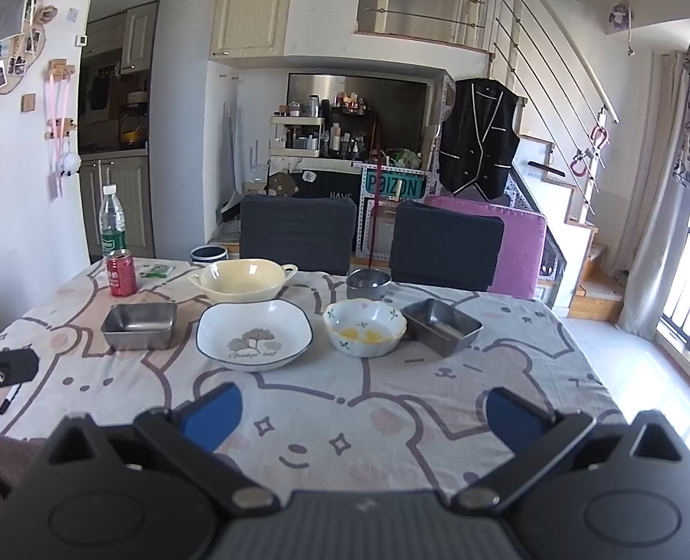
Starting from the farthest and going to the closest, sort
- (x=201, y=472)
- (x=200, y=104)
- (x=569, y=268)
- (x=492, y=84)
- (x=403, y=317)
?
(x=569, y=268) > (x=200, y=104) > (x=492, y=84) > (x=403, y=317) > (x=201, y=472)

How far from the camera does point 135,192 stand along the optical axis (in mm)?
2446

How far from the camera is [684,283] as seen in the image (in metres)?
2.064

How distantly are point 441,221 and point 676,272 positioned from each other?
2.339 metres

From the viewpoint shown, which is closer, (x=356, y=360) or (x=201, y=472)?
(x=201, y=472)

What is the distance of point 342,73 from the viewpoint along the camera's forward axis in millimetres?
2386

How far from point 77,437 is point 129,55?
2953mm

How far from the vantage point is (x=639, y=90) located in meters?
2.138

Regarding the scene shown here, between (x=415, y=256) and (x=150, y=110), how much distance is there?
2.085 metres

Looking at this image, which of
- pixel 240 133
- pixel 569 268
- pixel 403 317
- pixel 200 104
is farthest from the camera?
pixel 240 133

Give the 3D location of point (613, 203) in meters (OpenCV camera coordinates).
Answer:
(2.221, -0.674, 2.542)

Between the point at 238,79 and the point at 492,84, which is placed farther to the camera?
the point at 238,79

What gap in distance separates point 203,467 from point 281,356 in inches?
21.97

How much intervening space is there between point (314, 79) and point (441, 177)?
1.172m

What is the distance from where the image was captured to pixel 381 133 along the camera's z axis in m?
2.564

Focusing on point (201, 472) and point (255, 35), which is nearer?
point (201, 472)

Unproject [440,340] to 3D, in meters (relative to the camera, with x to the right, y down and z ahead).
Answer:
(0.165, 0.104, 0.635)

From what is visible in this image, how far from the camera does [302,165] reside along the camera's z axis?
7.773 feet

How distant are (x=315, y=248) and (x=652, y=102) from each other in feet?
10.108

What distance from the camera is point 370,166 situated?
225.3cm

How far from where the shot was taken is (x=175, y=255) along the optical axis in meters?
2.604

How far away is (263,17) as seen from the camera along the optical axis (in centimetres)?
186.6

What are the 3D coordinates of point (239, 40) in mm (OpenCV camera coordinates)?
(-663, -1481, 1940)
